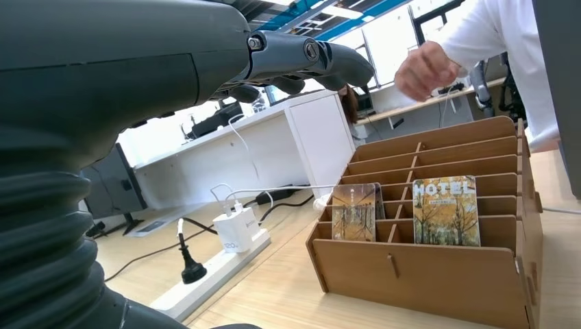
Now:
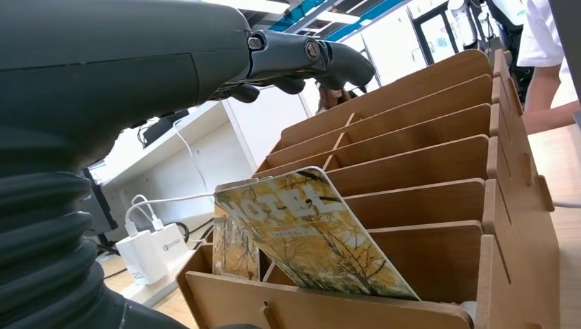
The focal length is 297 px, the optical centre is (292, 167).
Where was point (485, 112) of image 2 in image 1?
[514, 159]
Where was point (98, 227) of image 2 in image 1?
[128, 206]
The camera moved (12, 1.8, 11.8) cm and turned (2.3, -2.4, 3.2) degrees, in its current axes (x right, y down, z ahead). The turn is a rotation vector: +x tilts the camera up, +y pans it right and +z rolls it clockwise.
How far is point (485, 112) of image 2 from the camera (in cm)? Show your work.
Match in image 1: (514, 159)
Lens distortion: small
Corrected for the turn = (514, 159) rotated by (-2.3, 2.4, -3.2) degrees = (533, 158)
Parallax in x = 533 - 485 = 48 px
Pixels from centre = 533 - 292 = 241 px
Depth = (focal length × move right - pixels from centre × move ahead) / parallax = (297 × 12 - 241 × 11.8) / 48 = (3564 - 2843.8) / 48 = 720.2 / 48 = 15.0 cm
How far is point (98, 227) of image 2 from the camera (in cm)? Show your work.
Match in image 1: (128, 206)
Lens distortion: small
Corrected for the turn = (128, 206) rotated by (-2.3, 2.4, -3.2) degrees = (146, 226)
Parallax in x = 146 - 98 = 48 px
Pixels from centre = 146 - 292 = -146 px
Depth = (focal length × move right - pixels from centre × move ahead) / parallax = (297 × 12 - (-146) × 11.8) / 48 = (3564 - (-1722.8)) / 48 = 5286.8 / 48 = 110.1 cm
